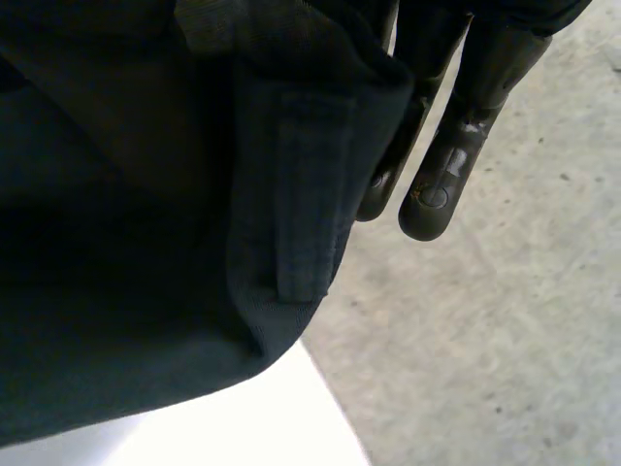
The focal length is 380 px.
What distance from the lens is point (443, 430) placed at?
56.4 cm

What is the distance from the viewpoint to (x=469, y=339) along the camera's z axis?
1.802ft

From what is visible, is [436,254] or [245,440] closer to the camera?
[245,440]

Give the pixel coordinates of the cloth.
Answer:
[147, 244]

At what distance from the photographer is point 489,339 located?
543 millimetres

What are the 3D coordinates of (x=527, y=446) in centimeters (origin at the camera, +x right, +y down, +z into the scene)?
(31.3, 30.7, 53.8)

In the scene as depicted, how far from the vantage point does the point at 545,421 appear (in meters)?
0.530

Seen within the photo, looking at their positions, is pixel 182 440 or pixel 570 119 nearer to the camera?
pixel 182 440

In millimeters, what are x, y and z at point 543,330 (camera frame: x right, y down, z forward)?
(328, 140, 525)

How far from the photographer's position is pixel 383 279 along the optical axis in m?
0.573

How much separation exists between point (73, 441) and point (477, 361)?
1.664ft

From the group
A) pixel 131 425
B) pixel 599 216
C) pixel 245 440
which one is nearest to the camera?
pixel 131 425

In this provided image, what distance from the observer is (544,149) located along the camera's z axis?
51.4 centimetres

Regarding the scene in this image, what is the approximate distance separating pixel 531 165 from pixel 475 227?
4.34 inches

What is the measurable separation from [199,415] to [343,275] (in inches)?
12.49

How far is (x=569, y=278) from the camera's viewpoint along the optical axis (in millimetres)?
515

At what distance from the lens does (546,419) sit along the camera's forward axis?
1.739ft

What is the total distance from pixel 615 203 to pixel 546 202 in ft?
0.268
